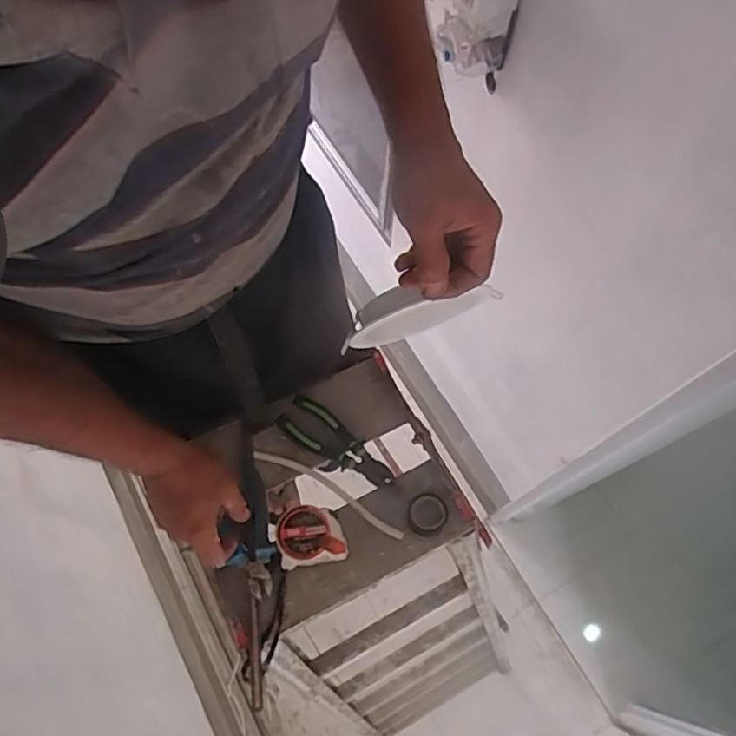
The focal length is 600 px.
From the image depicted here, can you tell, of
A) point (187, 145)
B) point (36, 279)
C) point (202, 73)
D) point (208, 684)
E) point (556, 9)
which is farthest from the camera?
point (208, 684)

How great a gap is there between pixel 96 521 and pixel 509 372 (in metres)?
1.349

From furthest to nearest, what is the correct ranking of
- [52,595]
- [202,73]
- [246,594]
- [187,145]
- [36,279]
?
[52,595], [246,594], [36,279], [187,145], [202,73]

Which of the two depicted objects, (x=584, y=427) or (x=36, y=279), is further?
(x=584, y=427)

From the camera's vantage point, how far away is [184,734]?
5.451 feet

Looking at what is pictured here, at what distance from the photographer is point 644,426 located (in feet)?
4.036

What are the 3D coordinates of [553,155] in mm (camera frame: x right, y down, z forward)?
(302, -346, 976)

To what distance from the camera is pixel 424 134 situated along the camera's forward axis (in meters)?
0.419

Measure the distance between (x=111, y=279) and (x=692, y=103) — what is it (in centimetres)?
71.7

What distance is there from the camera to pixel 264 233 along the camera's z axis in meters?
0.421

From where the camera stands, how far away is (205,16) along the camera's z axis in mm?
235

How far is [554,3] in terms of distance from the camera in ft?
2.743

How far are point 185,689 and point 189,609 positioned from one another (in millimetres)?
470

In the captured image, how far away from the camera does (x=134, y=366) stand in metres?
0.564

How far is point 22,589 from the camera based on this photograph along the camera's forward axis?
118.2 centimetres

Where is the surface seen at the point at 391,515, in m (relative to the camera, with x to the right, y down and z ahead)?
(0.028, 0.171, 0.693)

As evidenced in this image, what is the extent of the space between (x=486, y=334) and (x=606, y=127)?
0.804 m

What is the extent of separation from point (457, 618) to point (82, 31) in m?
1.158

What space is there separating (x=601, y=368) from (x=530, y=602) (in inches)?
61.51

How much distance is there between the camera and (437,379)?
211.6 centimetres

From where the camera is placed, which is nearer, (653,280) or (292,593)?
(292,593)

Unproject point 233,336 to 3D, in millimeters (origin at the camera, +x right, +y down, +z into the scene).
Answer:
(-125, -30, 558)

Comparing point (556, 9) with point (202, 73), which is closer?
point (202, 73)
